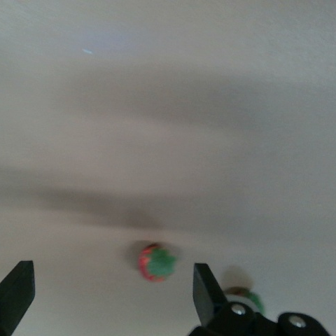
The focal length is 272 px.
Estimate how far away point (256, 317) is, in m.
0.101
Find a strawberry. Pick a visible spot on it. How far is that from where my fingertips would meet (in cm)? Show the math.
Where the fingertips would meet: pixel (116, 267), depth ≈ 16.4 cm
Strawberry: pixel (157, 263), depth ≈ 23.1 cm
Forward = object depth − fingertip depth = 23.1 − 16.4 = 6.7 cm
Right of the fingertips ≈ 3.1 cm
Down from the fingertips ≈ 2.1 cm
Straight-line distance = √(forward² + right² + down²) = √(6.7² + 3.1² + 2.1²) = 7.7 cm
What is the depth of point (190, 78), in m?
0.193
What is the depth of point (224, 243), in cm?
25.6
